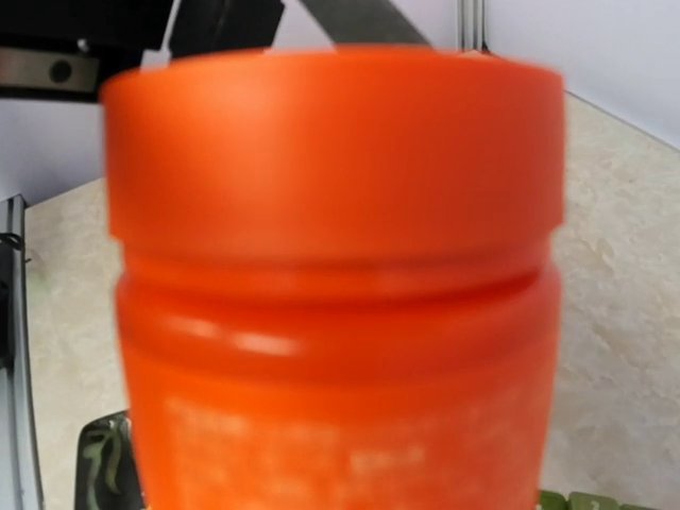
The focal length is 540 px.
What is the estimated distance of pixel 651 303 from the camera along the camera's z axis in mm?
405

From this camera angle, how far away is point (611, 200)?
0.51m

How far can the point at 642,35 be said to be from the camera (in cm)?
57.6

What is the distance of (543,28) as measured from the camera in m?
0.72

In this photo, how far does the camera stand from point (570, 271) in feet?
1.46

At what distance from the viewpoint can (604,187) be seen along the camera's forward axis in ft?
1.72

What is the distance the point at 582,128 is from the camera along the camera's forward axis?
614 millimetres

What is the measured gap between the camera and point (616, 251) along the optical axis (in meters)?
0.46

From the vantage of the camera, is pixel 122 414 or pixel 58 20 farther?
pixel 122 414

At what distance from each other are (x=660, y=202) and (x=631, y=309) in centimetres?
16.0

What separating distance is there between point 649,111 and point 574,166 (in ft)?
0.56

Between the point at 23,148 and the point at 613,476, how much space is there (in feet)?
2.40

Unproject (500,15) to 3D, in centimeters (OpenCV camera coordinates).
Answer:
(26.3, -38.0, 79.7)

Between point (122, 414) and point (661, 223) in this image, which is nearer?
point (122, 414)

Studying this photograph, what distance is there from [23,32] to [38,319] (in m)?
0.45

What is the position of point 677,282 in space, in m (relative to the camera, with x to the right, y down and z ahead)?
(0.293, 0.023, 0.417)

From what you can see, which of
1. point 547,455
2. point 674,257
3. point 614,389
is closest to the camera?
point 547,455

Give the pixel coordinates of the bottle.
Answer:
(335, 298)
